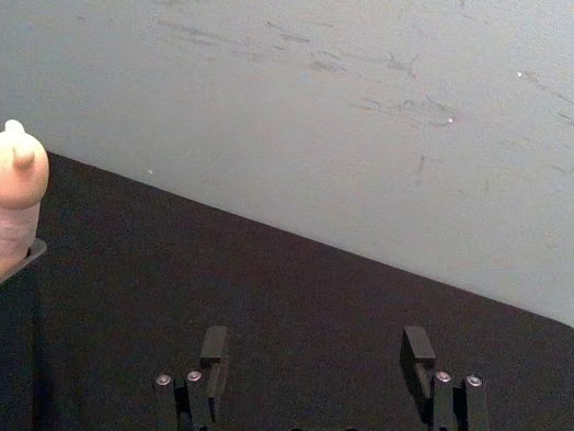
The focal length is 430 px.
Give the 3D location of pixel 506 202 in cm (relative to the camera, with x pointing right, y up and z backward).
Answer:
(20.1, 1.2, -38.9)

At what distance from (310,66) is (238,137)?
0.313 ft

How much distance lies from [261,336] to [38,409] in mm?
137

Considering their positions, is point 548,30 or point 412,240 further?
point 412,240

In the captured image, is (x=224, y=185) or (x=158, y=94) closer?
(x=158, y=94)

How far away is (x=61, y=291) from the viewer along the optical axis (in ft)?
0.958

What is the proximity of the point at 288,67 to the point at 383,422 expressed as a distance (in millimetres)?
284

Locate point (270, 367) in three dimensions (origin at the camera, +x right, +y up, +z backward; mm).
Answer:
(-11, -100, -286)

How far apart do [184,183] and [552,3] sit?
354 millimetres

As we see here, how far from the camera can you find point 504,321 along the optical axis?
400 millimetres

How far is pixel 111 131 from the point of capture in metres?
0.432

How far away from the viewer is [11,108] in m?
0.444

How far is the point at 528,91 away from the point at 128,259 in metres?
0.348

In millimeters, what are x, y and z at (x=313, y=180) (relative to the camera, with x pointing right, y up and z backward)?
(26, 34, -414)

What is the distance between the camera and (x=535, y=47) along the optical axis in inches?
12.95

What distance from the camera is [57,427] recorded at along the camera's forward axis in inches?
8.59

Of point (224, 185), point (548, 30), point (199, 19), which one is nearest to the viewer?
point (548, 30)

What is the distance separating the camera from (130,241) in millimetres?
355

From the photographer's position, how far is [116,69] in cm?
40.3

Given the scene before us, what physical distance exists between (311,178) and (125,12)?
22.4 cm

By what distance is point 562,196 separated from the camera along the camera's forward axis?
0.378m

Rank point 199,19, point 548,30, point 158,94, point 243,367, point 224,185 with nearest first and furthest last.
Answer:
point 243,367 < point 548,30 < point 199,19 < point 158,94 < point 224,185

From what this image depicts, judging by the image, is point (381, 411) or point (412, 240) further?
point (412, 240)
